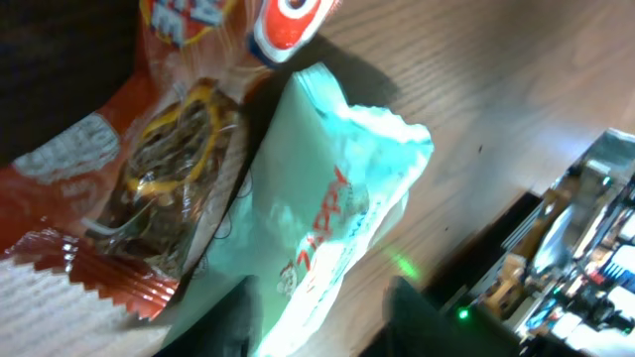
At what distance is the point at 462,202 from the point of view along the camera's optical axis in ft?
0.937

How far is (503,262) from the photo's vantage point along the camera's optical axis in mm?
391

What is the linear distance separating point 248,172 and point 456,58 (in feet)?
0.416

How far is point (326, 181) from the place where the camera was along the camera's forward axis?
0.326 feet

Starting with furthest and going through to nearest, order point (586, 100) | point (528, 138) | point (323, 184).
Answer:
point (586, 100)
point (528, 138)
point (323, 184)

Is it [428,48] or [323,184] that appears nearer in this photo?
[323,184]

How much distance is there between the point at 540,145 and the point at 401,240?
0.803 ft

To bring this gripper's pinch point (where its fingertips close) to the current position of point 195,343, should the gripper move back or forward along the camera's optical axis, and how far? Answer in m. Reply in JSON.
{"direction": "back", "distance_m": 0.036}

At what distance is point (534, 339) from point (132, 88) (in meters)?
0.354

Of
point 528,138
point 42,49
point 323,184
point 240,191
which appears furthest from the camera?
point 528,138

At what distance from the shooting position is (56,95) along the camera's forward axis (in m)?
0.072

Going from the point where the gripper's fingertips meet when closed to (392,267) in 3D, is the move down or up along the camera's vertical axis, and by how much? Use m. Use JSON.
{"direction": "down", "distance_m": 0.036}

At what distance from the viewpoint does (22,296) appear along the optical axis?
3.43 inches

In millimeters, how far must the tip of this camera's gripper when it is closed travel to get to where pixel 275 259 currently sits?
24

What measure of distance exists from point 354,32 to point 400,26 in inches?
1.02

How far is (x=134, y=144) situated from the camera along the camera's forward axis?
0.270ft

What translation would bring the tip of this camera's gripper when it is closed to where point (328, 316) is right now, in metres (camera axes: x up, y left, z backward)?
(-0.061, -0.007, -0.125)

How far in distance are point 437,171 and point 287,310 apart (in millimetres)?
151

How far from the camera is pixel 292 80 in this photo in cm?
10.1

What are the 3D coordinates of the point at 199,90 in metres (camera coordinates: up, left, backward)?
(0.024, 0.032, -0.086)

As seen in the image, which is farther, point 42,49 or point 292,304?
point 292,304

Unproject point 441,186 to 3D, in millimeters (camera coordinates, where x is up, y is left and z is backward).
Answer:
(-6, -90, -239)

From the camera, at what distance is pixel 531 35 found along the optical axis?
21.3 centimetres

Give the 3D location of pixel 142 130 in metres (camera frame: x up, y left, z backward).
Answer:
(0.012, 0.046, -0.083)

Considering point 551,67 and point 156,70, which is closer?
point 156,70

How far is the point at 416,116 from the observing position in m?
0.171

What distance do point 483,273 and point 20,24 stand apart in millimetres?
407
